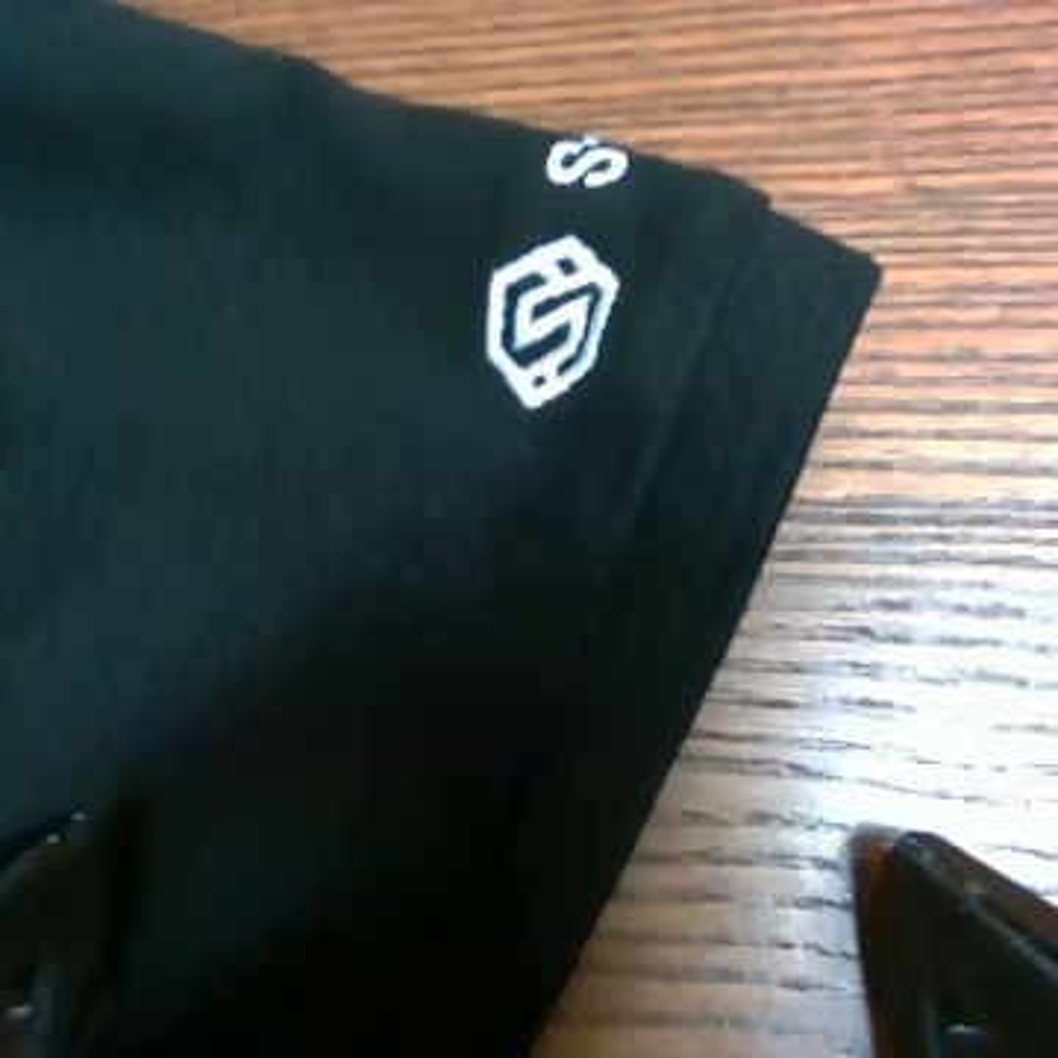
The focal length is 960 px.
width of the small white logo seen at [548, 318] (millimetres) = 18
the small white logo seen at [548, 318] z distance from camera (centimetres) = 11.4
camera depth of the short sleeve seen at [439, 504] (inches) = 4.4
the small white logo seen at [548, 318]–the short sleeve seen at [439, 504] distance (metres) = 0.026
